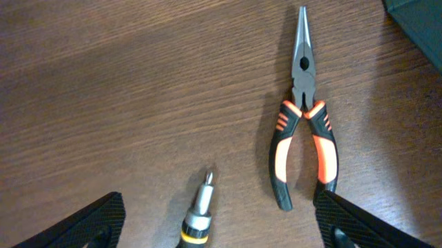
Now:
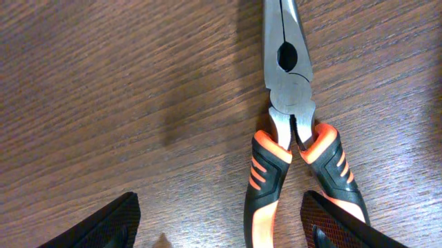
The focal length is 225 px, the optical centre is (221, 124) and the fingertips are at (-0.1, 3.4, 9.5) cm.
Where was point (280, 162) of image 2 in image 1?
[295, 115]
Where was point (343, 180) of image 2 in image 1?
[326, 128]
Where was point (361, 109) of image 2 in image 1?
[338, 97]
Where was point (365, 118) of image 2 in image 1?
[340, 102]
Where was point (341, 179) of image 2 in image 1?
[325, 127]
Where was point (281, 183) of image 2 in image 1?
[294, 128]
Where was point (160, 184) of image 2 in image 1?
[219, 130]
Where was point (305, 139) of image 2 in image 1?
[309, 105]
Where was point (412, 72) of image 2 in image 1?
[363, 80]
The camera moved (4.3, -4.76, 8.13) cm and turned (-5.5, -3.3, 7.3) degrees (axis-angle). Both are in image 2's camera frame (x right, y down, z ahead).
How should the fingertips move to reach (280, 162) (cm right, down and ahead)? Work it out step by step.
Match in image 1: (295, 115)
Lens distortion: small
Corrected for the turn = (295, 115) rotated by (5.5, 3.3, -7.3) degrees = (307, 82)
Disparity in y = 82 - 162 = -80 px
Pixels from centre = 82 - 124 = -42 px
Depth = (focal length * move down - pixels from centre * move ahead) / disparity = (225 * (-4.76) - (-42) * 8.13) / (-80) = (-1071 - (-341.46)) / (-80) = -729.54 / (-80) = 9.1 cm
Right of the camera = (x - centre x) * depth / focal length = (280 - 221) * 9.1 / 225 = 2.4 cm
Down from the camera = (y - centre y) * depth / focal length = (162 - 124) * 9.1 / 225 = 1.5 cm
From the fingertips = (right, down, depth) - fingertips = (2.4, 1.5, 9.1) - (-0.1, 3.4, 9.5) = (2.5, -1.9, -0.4) cm
Would closing now pinch that exact spot? no
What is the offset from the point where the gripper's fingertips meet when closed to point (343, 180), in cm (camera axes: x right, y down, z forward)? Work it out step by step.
Match in image 1: (326, 128)
Lens distortion: small
Corrected for the turn = (326, 128) rotated by (5.5, 3.3, -7.3) degrees = (341, 91)
Disparity in y = 91 - 180 = -89 px
Pixels from centre = 91 - 124 = -33 px
Depth = (focal length * move down - pixels from centre * move ahead) / disparity = (225 * (-4.76) - (-33) * 8.13) / (-89) = (-1071 - (-268.29)) / (-89) = -802.71 / (-89) = 9.0 cm
Right of the camera = (x - centre x) * depth / focal length = (343 - 221) * 9.0 / 225 = 4.9 cm
Down from the camera = (y - centre y) * depth / focal length = (180 - 124) * 9.0 / 225 = 2.2 cm
From the fingertips = (right, down, depth) - fingertips = (4.9, 2.2, 9.0) - (-0.1, 3.4, 9.5) = (5.0, -1.2, -0.5) cm
Would closing now pinch that exact spot? no
